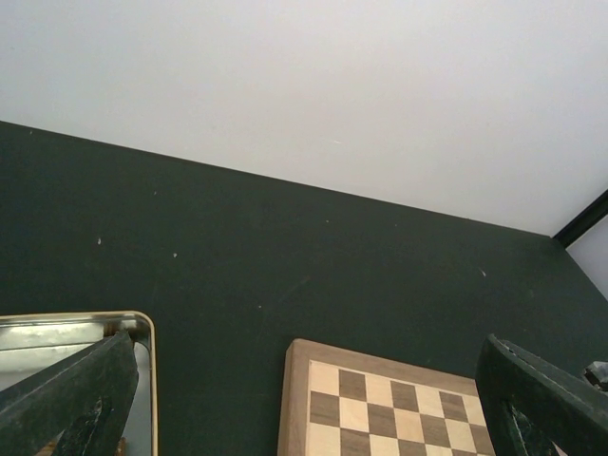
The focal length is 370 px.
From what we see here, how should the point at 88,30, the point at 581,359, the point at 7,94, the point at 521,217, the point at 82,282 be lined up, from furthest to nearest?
the point at 521,217
the point at 581,359
the point at 7,94
the point at 88,30
the point at 82,282

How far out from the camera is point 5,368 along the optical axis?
0.307m

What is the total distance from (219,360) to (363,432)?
15.7cm

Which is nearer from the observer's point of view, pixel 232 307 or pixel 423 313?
pixel 232 307

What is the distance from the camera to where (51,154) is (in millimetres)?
504

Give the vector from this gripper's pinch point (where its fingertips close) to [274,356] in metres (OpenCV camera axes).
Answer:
(-0.035, 0.103, 0.307)

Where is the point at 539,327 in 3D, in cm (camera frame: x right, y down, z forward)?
(38.0, 15.7, 60.0)

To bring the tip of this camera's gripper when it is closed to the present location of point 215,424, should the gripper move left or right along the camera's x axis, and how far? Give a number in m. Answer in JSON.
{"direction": "left", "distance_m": 0.083}

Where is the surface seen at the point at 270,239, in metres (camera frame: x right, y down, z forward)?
(-0.050, 0.013, 0.528)

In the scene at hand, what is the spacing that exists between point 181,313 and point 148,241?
0.352ft

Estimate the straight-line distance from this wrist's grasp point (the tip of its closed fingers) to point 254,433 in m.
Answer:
0.294

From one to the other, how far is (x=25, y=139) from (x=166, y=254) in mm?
274

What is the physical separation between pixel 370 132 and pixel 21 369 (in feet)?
1.785

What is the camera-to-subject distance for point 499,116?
63.2 centimetres

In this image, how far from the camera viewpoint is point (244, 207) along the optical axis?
560 mm

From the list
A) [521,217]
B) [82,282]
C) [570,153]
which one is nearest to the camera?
[82,282]

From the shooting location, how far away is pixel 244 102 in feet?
1.824

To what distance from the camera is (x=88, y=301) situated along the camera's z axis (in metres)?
0.374

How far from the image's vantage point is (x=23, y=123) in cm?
53.3

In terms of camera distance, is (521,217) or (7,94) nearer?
(7,94)

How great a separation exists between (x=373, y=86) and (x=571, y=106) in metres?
0.361

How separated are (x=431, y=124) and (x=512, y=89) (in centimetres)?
13.6

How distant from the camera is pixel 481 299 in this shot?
0.596m

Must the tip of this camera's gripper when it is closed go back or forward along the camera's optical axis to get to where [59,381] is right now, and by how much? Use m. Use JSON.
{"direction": "back", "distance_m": 0.028}

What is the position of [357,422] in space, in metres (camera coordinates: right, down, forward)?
(0.050, 0.185, 0.358)

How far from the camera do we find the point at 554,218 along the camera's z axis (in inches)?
33.12

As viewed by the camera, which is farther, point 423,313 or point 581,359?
point 581,359
